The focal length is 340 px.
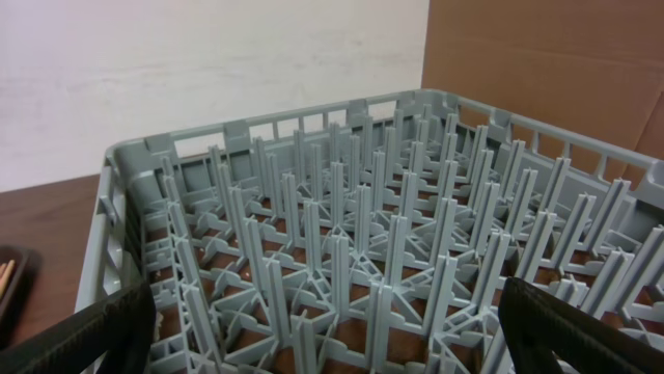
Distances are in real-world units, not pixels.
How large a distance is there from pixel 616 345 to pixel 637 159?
1.222 feet

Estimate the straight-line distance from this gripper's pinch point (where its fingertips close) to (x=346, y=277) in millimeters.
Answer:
172

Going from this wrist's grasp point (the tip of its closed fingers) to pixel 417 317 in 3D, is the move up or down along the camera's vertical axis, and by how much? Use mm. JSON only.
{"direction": "down", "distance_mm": 71}

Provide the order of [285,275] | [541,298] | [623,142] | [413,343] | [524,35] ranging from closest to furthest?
1. [541,298]
2. [413,343]
3. [285,275]
4. [623,142]
5. [524,35]

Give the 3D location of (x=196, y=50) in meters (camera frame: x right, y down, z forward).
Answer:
(-0.205, -0.210, 0.519)

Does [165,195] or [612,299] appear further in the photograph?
[165,195]

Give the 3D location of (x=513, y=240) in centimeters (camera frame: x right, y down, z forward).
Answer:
(18.8, 5.6, 34.2)

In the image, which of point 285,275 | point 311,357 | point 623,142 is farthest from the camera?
point 623,142

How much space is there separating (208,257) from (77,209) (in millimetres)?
247

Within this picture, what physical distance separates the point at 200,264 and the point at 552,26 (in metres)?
0.51

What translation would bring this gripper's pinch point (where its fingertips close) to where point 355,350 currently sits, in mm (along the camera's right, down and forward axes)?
(20, 91, 161)

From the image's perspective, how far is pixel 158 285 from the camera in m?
0.31

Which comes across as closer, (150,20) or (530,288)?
(530,288)

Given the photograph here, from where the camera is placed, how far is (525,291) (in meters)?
0.08

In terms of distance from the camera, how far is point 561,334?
0.07 metres

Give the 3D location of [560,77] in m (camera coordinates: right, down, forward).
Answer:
(0.299, -0.139, 0.430)

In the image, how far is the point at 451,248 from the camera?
0.35 m

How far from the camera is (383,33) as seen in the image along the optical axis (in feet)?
2.07

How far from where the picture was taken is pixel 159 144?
409 millimetres

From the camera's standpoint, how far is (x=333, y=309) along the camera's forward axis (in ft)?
0.92

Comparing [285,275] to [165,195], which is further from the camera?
[165,195]

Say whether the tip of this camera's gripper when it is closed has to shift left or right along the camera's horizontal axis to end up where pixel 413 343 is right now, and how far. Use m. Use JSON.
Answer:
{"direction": "right", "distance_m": 0.066}

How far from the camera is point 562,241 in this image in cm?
32.5

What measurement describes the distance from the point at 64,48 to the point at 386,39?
20.17 inches

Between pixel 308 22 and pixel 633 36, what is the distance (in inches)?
17.09

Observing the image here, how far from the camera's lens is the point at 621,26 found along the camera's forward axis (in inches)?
14.27

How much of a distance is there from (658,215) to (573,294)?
22.1 cm
